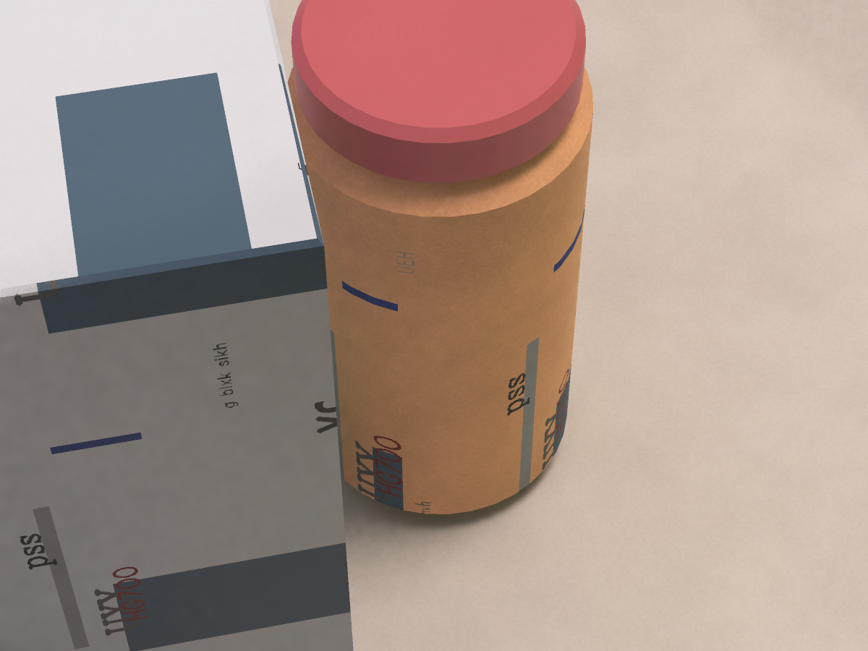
Depth reading at the jar seen at column 446, row 234, in centimetres? Digits only. -> 39.0
Tell me the distance from the viewpoint to the surface at column 442, row 267. I need it in centimetres. Digits only. -> 39.9
Quick one: the surface at column 320, row 90 nearer the lens than the surface at column 599, row 143? (yes/no) -> yes
Depth to the surface at column 5, row 581, please. I need it in centimetres. Digits only. -> 31.9
Of the surface at column 1, row 592 and the surface at column 464, row 112, which one is farther from the camera? -> surface at column 464, row 112
What's the camera depth reading for the surface at column 452, row 139, in centimetres? Digits only. -> 37.3
